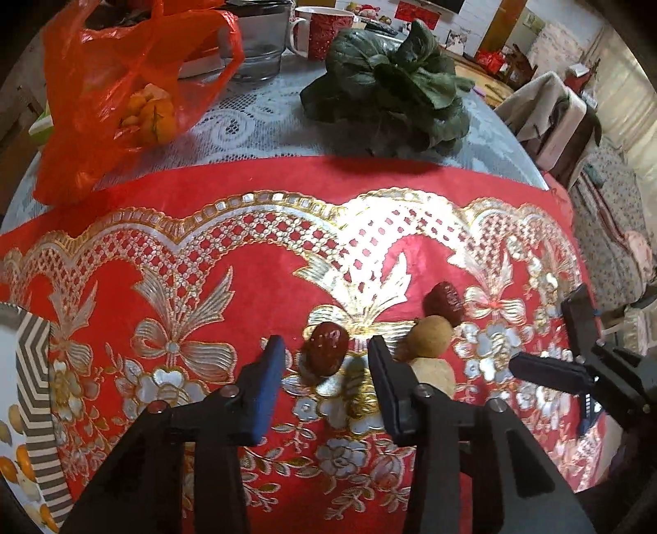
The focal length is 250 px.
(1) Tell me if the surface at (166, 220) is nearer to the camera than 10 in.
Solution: yes
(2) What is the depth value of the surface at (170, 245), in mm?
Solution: 139 mm.
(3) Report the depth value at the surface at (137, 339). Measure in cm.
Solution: Approximately 11.5 cm.
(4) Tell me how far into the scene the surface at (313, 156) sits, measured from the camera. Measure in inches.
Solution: 7.1 in.
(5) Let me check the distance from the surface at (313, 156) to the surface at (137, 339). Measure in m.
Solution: Around 0.178 m, point to point.
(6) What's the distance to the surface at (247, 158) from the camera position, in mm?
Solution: Close to 183 mm.
